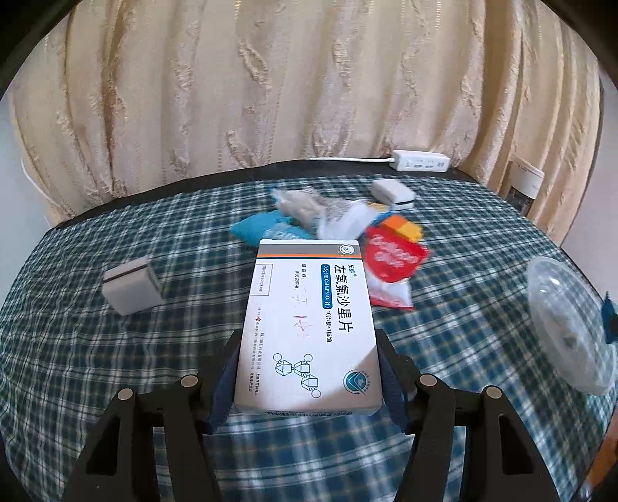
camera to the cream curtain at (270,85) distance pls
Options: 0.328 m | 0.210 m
0.328 m

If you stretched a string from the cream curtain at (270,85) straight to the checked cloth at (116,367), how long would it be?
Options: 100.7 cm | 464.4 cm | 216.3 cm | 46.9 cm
46.9 cm

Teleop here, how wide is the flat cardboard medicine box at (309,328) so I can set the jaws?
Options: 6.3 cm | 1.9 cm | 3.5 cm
6.3 cm

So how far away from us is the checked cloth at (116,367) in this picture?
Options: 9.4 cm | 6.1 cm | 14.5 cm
14.5 cm

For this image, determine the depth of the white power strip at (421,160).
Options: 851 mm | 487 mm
487 mm

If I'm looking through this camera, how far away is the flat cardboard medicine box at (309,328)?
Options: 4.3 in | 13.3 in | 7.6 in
4.3 in

